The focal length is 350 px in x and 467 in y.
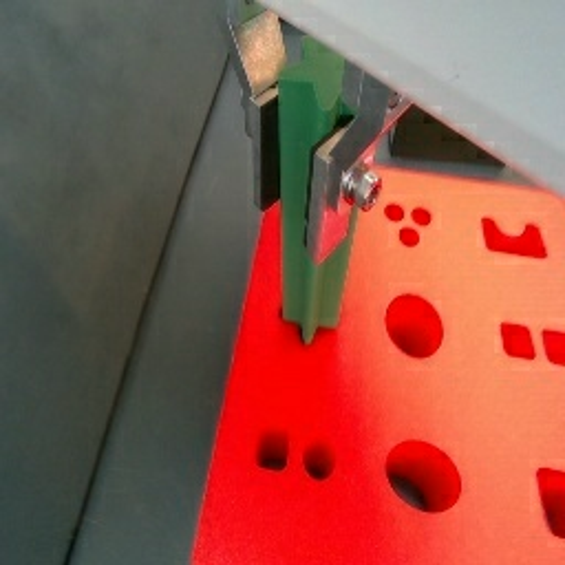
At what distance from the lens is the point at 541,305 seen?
21.5 centimetres

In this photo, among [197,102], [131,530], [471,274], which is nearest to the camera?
[131,530]

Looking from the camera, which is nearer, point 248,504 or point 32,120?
point 248,504

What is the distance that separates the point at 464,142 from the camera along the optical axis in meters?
0.348

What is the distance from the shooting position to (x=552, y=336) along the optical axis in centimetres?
20.9

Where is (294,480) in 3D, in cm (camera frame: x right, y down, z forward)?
(0.9, 7.2, 17.0)

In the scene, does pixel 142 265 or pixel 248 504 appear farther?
pixel 142 265

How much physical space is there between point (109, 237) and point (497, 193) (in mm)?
296

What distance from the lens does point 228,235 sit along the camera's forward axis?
0.311 m

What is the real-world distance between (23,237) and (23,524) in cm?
12.5

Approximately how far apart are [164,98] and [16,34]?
120mm

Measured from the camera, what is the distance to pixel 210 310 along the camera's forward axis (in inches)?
10.82

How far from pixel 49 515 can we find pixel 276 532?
0.436 ft

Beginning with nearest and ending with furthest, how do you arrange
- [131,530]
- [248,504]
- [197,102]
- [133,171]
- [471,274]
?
1. [248,504]
2. [131,530]
3. [471,274]
4. [133,171]
5. [197,102]

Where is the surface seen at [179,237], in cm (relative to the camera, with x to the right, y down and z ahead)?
(-8.6, -3.2, 31.0)

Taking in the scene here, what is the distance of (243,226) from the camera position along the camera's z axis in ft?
1.037

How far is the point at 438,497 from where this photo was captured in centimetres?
18.6

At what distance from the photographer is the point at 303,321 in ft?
0.640

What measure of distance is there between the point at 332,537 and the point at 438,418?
0.074 m

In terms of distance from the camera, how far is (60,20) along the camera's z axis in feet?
0.888

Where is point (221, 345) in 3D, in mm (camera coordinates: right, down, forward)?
(-41, 34, 261)

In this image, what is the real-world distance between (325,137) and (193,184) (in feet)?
0.817

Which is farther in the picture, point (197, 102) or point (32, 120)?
point (197, 102)
